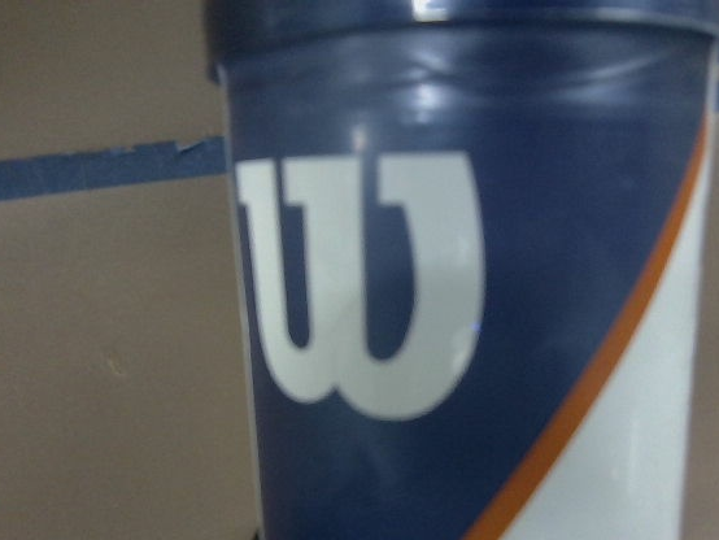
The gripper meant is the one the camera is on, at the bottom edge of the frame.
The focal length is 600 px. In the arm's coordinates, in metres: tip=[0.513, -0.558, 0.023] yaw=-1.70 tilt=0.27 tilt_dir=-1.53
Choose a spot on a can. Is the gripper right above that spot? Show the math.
Can: at (471, 178)
Going straight down, the gripper lands at: (418, 492)
Error right in the image: about -0.011 m, after correcting for the viewing angle (in raw pixels, the point is right of the landing spot)
Error up in the image: about 0.084 m
Image right, in the arm's axes = (cos(yaw), sin(yaw)) = (cos(-1.70), sin(-1.70)) = (-0.129, -0.992)
Image up, in the arm's axes = (-sin(yaw), cos(yaw)) = (0.992, -0.129)
Move = error right * image right + error up * image up = -0.011 * (-0.129, -0.992) + 0.084 * (0.992, -0.129) = (0.085, 0.000) m
New position = tip + move = (0.513, -0.558) + (0.085, 0.000) = (0.598, -0.558) m
Length of the move = sqrt(0.085^2 + 0.000^2) = 0.085 m
Lined up (within 0.02 m)? 0.085 >= 0.02, so no
